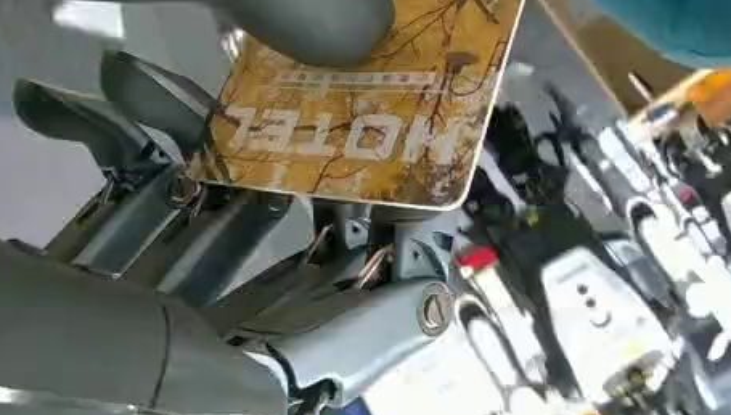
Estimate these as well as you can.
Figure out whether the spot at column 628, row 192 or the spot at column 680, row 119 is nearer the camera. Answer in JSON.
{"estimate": "spot at column 628, row 192"}

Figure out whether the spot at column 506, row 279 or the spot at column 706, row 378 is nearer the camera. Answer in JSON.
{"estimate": "spot at column 506, row 279"}

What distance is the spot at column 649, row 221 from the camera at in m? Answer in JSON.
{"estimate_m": 2.04}

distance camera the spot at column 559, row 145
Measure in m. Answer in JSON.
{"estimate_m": 2.17}

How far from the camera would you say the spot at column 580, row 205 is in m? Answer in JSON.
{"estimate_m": 2.14}

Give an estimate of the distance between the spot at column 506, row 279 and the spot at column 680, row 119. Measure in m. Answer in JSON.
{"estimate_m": 0.94}

